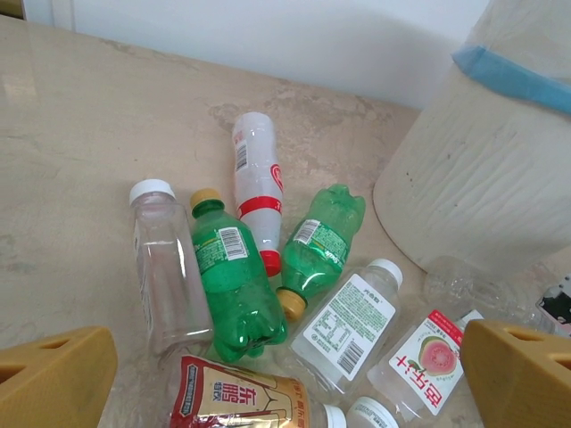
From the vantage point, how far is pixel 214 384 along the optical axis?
0.713ft

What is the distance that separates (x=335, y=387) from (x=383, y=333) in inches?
2.83

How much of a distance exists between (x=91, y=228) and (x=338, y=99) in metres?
0.510

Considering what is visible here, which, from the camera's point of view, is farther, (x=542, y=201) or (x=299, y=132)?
(x=299, y=132)

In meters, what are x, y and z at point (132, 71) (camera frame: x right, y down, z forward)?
(-0.216, -0.202, 0.498)

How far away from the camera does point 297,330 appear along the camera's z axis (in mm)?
290

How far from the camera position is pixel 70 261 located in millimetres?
294

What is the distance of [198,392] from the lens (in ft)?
0.689

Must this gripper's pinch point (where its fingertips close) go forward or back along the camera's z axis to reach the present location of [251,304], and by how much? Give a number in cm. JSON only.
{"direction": "forward", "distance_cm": 17.2}

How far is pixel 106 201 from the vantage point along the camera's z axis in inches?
13.56

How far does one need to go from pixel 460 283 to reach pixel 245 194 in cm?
26.3

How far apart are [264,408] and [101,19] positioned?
0.593 m

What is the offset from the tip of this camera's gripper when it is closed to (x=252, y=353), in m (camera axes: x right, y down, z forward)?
(-0.025, 0.082, 0.191)

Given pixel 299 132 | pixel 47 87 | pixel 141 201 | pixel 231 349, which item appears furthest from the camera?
pixel 299 132

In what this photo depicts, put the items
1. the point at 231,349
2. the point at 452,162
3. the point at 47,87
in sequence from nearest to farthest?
the point at 231,349 → the point at 452,162 → the point at 47,87

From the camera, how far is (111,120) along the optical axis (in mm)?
419

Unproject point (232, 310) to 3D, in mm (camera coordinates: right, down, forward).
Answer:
(-38, 75, 264)

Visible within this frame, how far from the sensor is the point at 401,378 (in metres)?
0.284

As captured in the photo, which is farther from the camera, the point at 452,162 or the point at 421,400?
the point at 452,162

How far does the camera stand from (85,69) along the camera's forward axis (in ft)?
1.521

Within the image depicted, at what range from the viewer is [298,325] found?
1.014ft

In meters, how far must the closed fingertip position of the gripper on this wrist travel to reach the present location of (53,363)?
0.053

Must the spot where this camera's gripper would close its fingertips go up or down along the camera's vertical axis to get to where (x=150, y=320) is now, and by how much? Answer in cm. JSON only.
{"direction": "down", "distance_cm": 4.1}

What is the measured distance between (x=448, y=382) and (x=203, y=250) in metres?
0.236

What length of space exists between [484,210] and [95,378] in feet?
1.231

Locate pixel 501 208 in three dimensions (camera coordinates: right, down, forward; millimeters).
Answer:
(221, -4, 346)

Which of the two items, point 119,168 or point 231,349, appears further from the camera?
point 119,168
